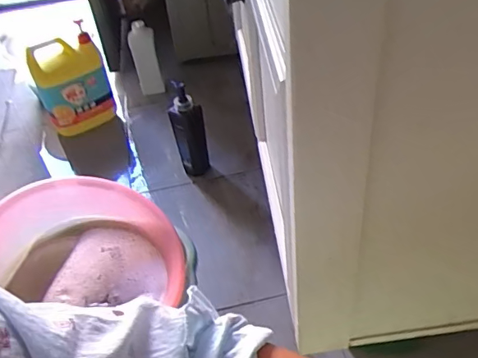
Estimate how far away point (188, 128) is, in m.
1.40
